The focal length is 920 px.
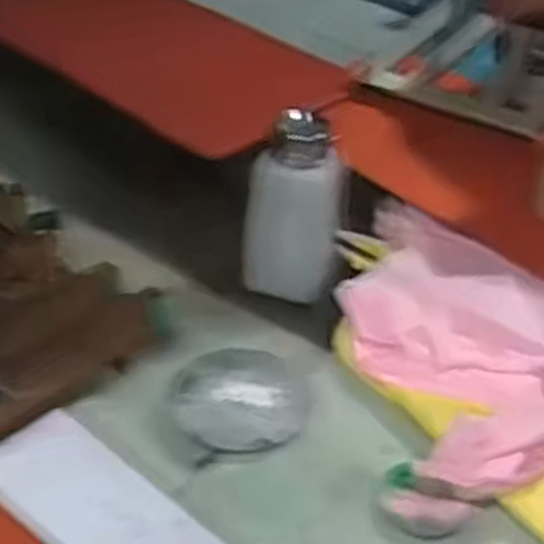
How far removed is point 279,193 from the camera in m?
0.605

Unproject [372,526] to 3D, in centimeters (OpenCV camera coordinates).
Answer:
(5.4, 13.8, 49.6)

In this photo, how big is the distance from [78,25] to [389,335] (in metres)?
0.532

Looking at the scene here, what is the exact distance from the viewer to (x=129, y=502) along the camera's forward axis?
50.4cm

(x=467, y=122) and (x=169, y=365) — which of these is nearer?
(x=169, y=365)

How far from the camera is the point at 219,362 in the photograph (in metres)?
0.595

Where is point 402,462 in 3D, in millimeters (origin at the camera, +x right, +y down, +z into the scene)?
(76, 110, 530)

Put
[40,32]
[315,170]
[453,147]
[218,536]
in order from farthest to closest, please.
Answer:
[40,32] → [453,147] → [315,170] → [218,536]

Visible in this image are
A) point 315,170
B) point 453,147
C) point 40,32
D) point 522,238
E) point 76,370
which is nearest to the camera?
point 76,370

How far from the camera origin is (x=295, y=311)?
2.096ft

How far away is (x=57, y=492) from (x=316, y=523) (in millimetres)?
141

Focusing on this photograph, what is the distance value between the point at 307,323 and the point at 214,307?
0.213 ft

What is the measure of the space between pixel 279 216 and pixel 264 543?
0.221 metres

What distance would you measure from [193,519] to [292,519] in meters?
0.054

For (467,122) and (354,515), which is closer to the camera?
(354,515)

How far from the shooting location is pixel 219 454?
1.774ft

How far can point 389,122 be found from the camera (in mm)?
801

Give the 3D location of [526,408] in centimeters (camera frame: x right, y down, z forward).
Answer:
(14.7, 7.9, 52.6)

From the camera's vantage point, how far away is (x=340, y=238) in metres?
0.666

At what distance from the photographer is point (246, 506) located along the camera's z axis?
1.661ft

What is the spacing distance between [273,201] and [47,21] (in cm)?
45.5

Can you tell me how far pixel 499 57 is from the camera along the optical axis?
84.0cm
